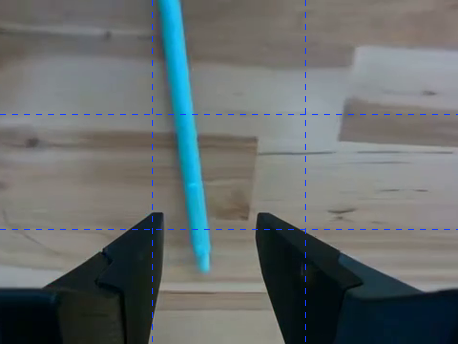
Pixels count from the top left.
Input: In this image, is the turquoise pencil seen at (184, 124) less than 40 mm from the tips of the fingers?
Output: no
